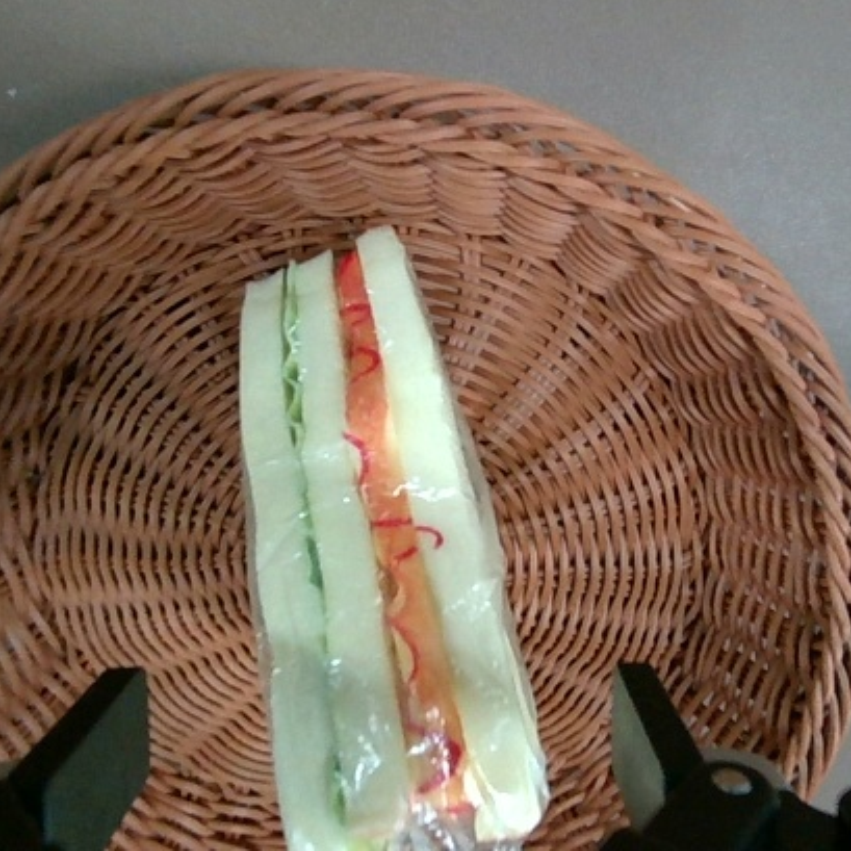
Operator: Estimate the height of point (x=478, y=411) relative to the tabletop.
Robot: 1.7cm.
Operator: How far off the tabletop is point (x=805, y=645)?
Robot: 5.1cm.
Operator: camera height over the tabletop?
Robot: 25.2cm.
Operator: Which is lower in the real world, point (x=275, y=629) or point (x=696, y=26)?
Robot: Point (x=696, y=26).
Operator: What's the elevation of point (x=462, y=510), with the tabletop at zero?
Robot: 8.8cm.
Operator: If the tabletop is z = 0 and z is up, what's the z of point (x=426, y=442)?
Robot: 7.9cm.
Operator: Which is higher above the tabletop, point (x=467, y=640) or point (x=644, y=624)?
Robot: Point (x=467, y=640).
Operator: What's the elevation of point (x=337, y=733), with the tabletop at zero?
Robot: 11.7cm.
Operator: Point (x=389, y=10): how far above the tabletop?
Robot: 0.0cm.
